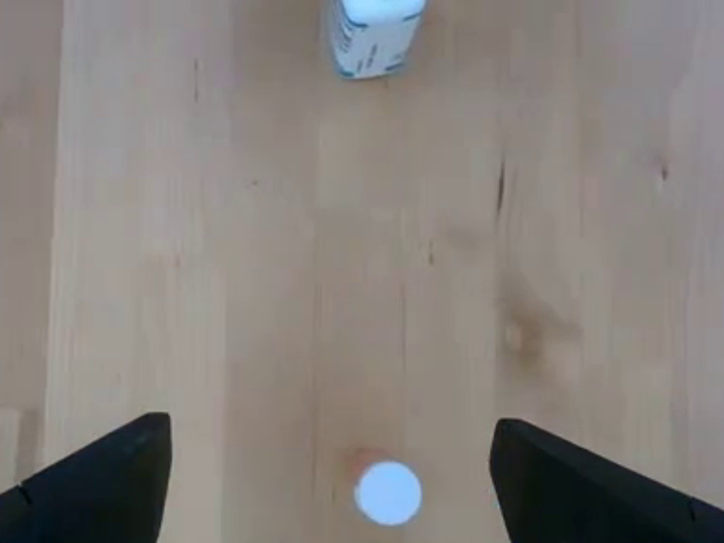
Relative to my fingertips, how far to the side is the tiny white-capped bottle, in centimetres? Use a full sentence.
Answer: Laterally, the tiny white-capped bottle lies away from the gripper tips by 3.5 centimetres right.
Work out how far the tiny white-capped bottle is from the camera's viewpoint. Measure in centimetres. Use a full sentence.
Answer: The depth of the tiny white-capped bottle is 25.3 centimetres.
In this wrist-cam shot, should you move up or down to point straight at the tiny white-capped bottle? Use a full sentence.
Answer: To face the tiny white-capped bottle head-on, the arm should shift in its camera frame down.
